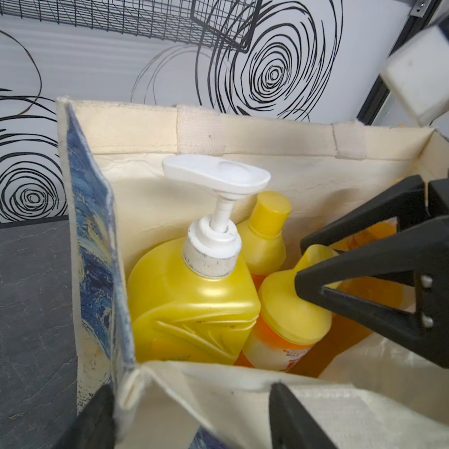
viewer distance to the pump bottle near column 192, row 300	17.7 cm
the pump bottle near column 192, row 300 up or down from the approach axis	down
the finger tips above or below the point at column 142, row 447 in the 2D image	above
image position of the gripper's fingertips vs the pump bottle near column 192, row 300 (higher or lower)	lower
